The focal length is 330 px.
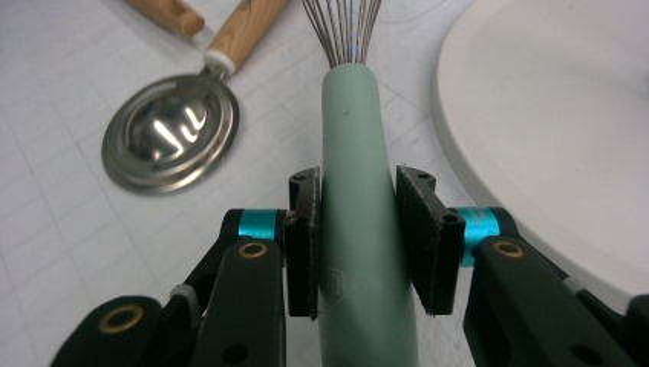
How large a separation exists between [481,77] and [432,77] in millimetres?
24

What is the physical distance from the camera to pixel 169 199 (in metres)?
0.15

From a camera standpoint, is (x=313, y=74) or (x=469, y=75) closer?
(x=469, y=75)

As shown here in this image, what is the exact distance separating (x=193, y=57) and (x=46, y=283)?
141 millimetres

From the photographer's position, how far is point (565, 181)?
0.13 meters

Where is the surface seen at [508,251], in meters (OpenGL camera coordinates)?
(0.038, -0.014, -0.068)

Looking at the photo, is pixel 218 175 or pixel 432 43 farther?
pixel 432 43

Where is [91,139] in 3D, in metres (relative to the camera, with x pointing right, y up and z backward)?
(-0.126, 0.023, -0.177)

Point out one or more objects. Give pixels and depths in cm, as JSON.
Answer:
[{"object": "mint-green handle", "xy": [355, 138], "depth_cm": 9.7}]

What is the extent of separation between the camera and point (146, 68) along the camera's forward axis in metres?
0.20

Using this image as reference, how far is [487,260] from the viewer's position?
0.06 meters

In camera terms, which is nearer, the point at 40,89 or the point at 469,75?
the point at 469,75

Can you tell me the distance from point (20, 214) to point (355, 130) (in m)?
0.17

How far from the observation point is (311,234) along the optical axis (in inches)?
2.76

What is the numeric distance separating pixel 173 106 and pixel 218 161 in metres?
0.04

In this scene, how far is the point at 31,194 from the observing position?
0.533ft

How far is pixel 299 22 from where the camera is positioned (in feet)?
0.70

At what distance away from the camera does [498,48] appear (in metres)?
0.17
